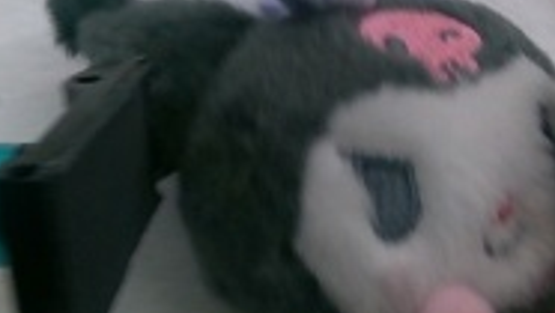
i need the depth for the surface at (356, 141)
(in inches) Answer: 3.3
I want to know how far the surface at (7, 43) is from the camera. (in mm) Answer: 140
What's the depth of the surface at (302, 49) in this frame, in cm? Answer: 8.7
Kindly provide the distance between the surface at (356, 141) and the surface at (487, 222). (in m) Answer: 0.019
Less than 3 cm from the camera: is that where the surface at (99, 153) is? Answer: No
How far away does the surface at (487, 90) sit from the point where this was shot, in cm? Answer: 8.7
